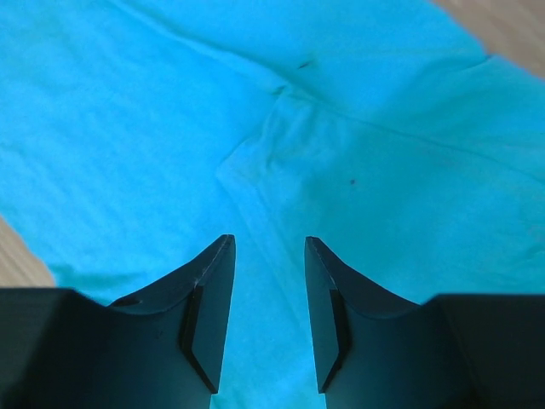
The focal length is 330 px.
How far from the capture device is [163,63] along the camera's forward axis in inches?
9.07

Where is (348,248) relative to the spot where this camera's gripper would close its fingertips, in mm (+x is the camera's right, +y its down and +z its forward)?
(51, 10, 65)

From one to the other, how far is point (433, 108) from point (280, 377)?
0.203 meters

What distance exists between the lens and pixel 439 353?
3.7 centimetres

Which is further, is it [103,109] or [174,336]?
[103,109]

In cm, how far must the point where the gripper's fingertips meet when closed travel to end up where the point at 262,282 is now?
8.9

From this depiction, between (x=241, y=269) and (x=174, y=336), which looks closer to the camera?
(x=174, y=336)

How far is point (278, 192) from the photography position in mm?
222

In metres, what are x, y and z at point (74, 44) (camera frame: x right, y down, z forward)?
(-0.147, -0.118, 0.244)

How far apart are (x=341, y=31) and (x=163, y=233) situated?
0.180 m

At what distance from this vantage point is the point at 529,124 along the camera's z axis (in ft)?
0.604

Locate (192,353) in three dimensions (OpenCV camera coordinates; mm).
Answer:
(-18, 34, 75)

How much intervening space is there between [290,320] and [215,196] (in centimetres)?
10.0

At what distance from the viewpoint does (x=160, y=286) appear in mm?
88

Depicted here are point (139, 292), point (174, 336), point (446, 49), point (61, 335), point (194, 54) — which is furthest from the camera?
point (194, 54)

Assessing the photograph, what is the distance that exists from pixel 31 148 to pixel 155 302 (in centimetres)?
25.9

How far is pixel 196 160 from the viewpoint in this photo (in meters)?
0.232

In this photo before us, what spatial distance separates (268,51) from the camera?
8.42 inches

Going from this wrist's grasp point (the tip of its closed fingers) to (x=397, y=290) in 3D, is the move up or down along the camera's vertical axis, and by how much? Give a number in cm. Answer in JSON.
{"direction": "down", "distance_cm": 3.7}

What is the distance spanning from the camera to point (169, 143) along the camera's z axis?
23.5 cm

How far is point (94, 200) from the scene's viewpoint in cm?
25.3

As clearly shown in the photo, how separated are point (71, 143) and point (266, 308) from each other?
0.191 meters

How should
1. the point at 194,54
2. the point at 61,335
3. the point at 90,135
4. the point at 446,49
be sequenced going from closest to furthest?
1. the point at 61,335
2. the point at 446,49
3. the point at 194,54
4. the point at 90,135

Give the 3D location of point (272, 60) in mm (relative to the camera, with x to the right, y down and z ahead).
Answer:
(-1, -92, 214)

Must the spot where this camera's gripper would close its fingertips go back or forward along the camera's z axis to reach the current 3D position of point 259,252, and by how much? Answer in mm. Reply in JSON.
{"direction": "forward", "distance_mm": 80}

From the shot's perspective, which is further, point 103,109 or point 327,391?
point 103,109

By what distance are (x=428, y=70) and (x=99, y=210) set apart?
24.6 cm
